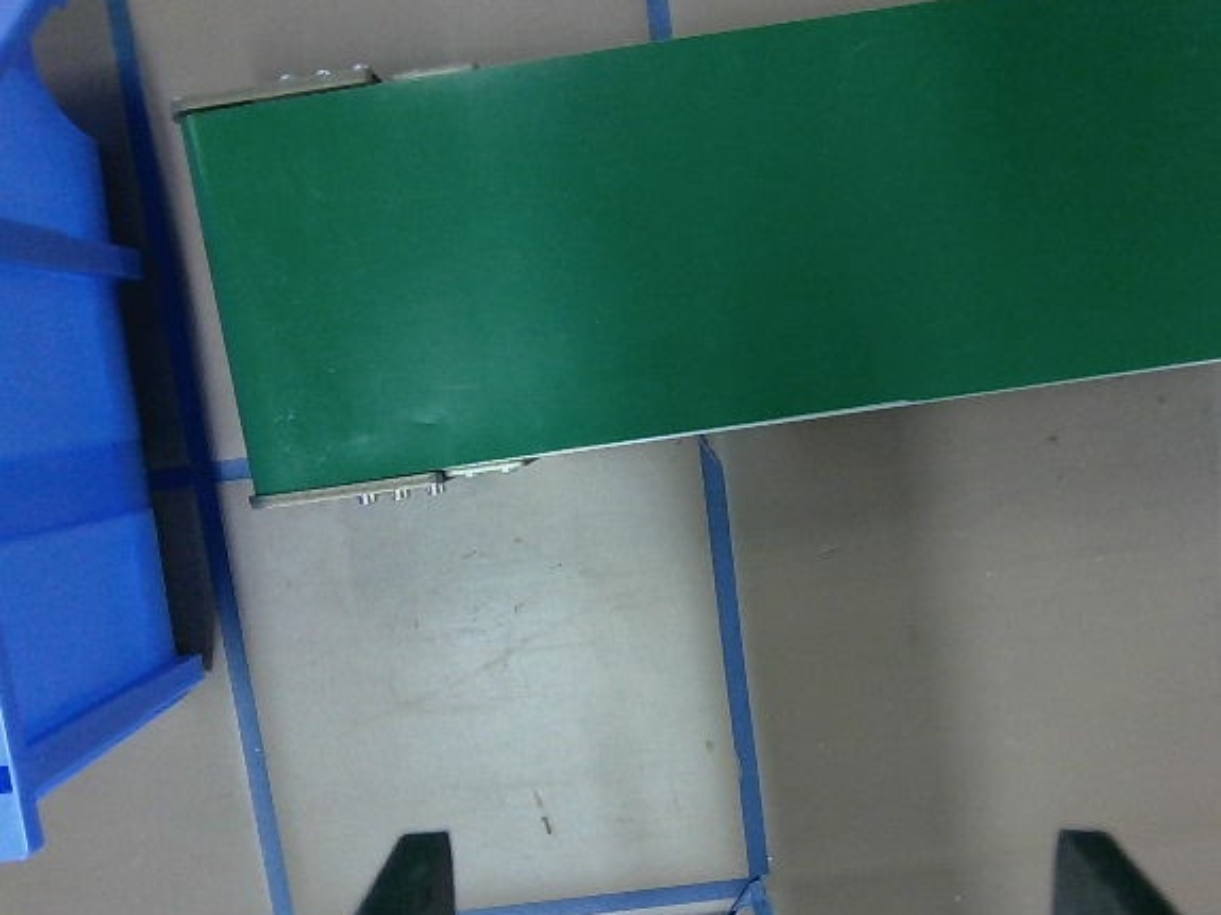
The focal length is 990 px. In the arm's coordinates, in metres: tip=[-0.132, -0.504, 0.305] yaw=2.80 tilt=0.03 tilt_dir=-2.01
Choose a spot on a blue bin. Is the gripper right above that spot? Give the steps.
Blue bin: at (92, 669)
Spot straight below the gripper: (715, 562)
Error right in the image ≈ -0.258 m
Error up in the image ≈ -0.029 m
Image right, in the arm's axes = (cos(yaw), sin(yaw)) = (cos(2.80), sin(2.80)) = (-0.942, 0.335)
Image up, in the arm's axes = (-sin(yaw), cos(yaw)) = (-0.335, -0.942)
Move = error right · image right + error up · image up = -0.258 · (-0.942, 0.335) + (-0.029) · (-0.335, -0.942) = (0.253, -0.059) m
Goal = tip + move = (-0.132, -0.504) + (0.253, -0.059) = (0.121, -0.563) m
Length of the move = √(0.253² + (-0.059)²) = 0.260 m
Lined up (within 0.02 m)? 0.260 ≥ 0.02, so no
